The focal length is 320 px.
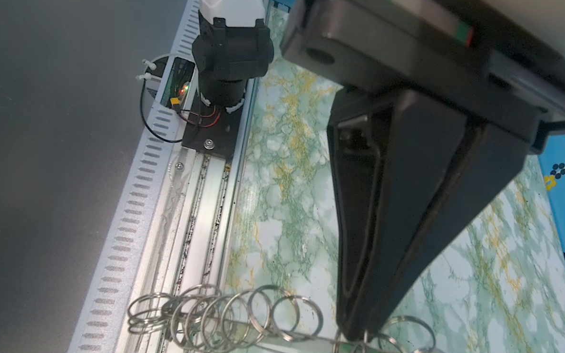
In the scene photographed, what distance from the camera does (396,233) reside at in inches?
3.61

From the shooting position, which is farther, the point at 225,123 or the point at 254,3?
the point at 225,123

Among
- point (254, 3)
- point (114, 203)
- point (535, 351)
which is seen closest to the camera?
point (254, 3)

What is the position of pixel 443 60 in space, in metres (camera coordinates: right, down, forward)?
(0.042, -0.028, 0.078)

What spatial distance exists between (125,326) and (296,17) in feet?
1.263

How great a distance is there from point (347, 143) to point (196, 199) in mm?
357

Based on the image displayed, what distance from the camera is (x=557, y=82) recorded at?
0.286ft

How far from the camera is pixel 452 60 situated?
7.8 cm

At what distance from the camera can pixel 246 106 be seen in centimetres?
53.7

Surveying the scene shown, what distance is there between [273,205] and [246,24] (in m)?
0.224

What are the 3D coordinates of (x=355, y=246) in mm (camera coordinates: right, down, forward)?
(29, 25, 118)

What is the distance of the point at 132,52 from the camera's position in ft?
1.720

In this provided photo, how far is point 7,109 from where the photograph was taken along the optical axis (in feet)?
1.456

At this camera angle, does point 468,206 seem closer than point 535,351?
Yes

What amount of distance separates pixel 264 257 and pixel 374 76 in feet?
1.266

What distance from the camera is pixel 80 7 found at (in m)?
0.530

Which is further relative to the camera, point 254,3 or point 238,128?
point 238,128

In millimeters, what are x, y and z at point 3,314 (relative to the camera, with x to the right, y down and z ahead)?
(-264, 127, 359)

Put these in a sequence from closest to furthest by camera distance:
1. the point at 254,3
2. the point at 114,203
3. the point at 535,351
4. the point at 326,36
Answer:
the point at 326,36 < the point at 254,3 < the point at 114,203 < the point at 535,351

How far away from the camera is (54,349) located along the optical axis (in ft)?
1.164

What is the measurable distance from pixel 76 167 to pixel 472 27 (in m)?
0.459

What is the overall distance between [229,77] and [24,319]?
0.318m

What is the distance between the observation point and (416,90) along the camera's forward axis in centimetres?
8.0
